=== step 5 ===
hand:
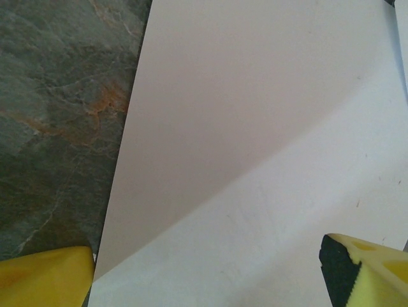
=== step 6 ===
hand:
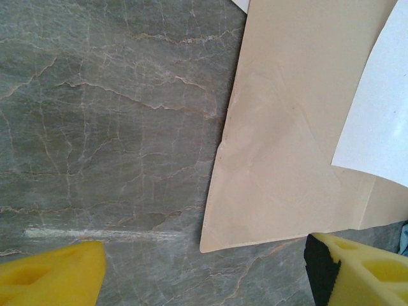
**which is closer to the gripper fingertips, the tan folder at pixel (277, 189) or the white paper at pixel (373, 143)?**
The tan folder.

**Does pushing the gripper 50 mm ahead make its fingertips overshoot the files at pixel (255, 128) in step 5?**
Yep.

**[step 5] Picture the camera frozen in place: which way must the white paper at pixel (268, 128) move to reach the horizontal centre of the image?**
Left.

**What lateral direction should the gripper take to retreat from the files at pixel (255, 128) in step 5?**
Left.

